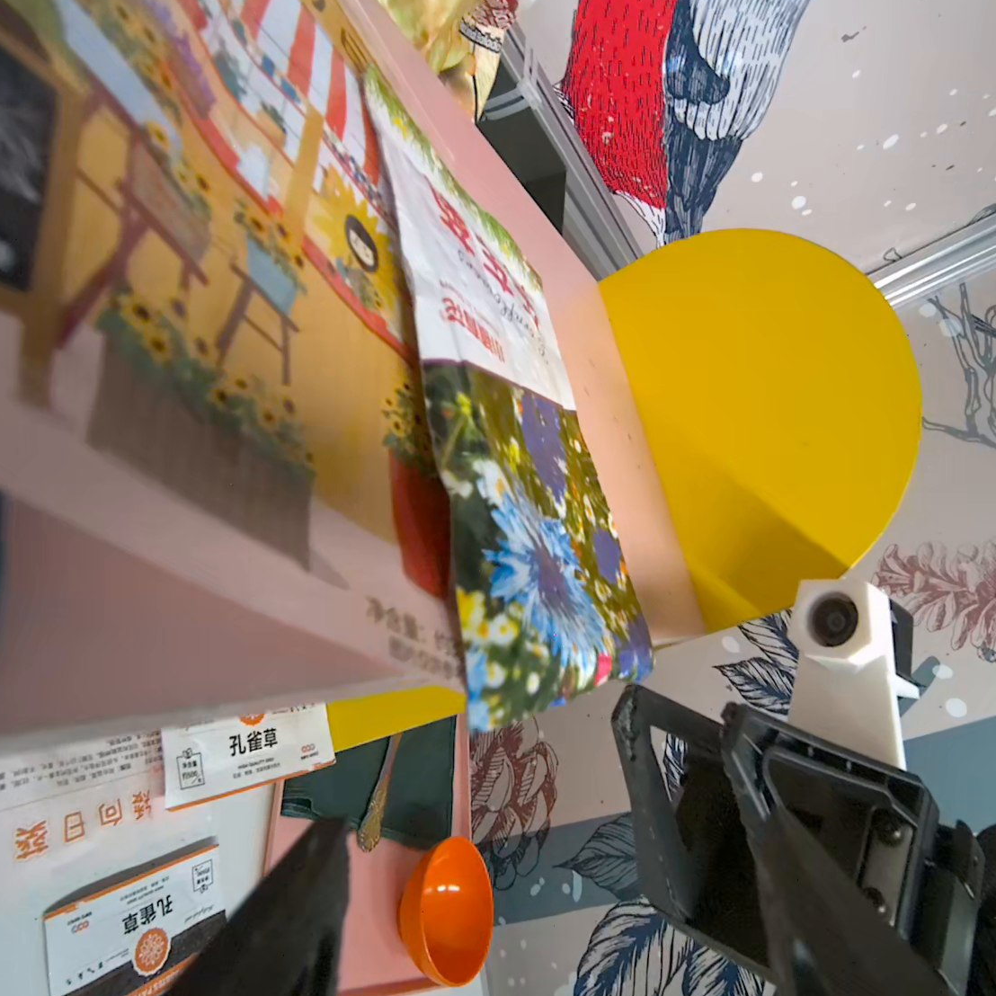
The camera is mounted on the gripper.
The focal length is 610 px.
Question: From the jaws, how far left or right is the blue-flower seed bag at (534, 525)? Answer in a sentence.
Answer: Compared with the fingertips, the blue-flower seed bag at (534, 525) sits off to the side by 5mm to the left.

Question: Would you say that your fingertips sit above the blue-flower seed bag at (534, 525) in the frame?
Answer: No.

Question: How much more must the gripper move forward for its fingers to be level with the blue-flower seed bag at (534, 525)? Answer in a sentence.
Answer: The remaining forward travel before the fingers are even with the blue-flower seed bag at (534, 525) is 63mm.

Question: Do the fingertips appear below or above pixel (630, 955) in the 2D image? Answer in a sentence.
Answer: In the 2D image, the fingertips are above pixel (630, 955).

